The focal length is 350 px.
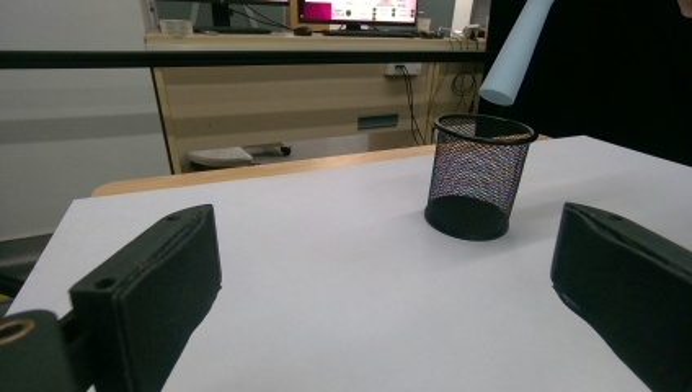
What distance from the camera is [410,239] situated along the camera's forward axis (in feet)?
1.057

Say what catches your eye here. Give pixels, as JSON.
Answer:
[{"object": "mesh cup", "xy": [477, 177]}]

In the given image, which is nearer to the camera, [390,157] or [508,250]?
[508,250]

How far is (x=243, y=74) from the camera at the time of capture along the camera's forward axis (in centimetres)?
133.5

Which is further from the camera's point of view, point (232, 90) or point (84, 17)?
point (232, 90)

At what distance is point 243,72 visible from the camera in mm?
1333

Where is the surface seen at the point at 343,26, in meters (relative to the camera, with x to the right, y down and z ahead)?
(-0.005, -0.820, 1.718)

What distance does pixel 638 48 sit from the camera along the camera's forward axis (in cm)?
93.6

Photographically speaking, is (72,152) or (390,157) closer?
(390,157)

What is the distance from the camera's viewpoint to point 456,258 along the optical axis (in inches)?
11.68

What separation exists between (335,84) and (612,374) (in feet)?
4.655

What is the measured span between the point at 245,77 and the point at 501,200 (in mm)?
1241

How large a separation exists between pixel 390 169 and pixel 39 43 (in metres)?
1.178

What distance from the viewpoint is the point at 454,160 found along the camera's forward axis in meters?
0.304

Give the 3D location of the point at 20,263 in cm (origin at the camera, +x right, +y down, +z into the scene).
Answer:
(-108.3, 22.9, 117.1)

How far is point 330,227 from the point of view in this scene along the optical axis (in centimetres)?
33.5

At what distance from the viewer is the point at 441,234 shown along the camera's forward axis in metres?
0.332

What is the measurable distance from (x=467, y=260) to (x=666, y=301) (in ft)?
0.788
